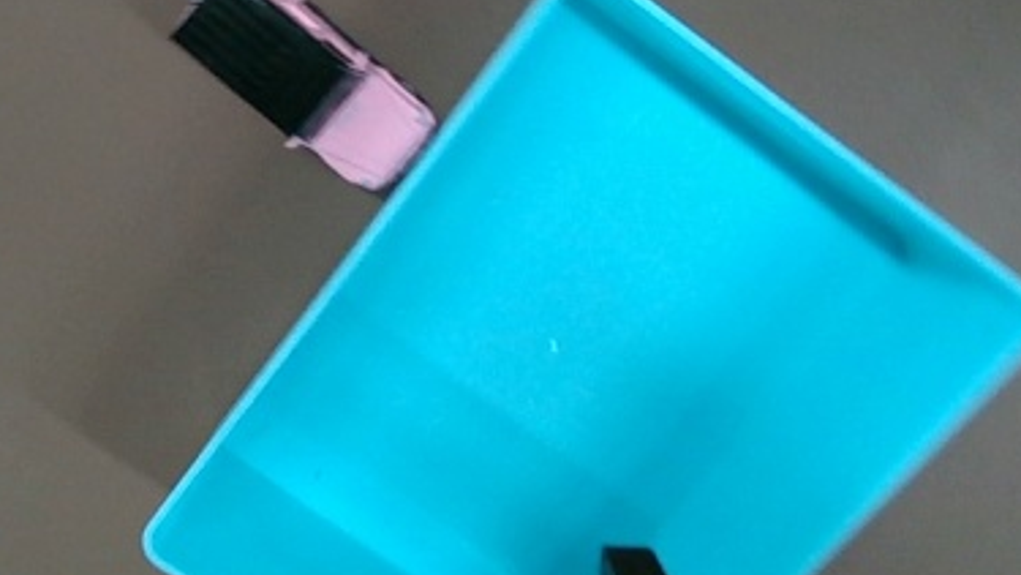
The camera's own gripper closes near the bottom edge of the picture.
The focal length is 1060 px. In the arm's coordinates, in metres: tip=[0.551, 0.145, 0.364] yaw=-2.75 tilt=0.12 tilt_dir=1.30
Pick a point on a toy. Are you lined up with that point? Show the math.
Toy: at (303, 69)
Where the gripper would land: (391, 160)
Offset right in the image ≈ -0.037 m
Offset up in the image ≈ 0.046 m
Image right, in the arm's axes = (cos(yaw), sin(yaw)) = (cos(-2.75), sin(-2.75)) = (-0.924, -0.382)
Image up, in the arm's axes = (-sin(yaw), cos(yaw)) = (0.382, -0.924)
Move = offset right · image right + offset up · image up = -0.037 · (-0.924, -0.382) + 0.046 · (0.382, -0.924) = (0.052, -0.028) m
New position = tip + move = (0.551, 0.145) + (0.052, -0.028) = (0.603, 0.117) m
Distance to move = √(0.052² + (-0.028)²) = 0.059 m
Lined up (within 0.02 m)? 0.059 ≥ 0.02, so no
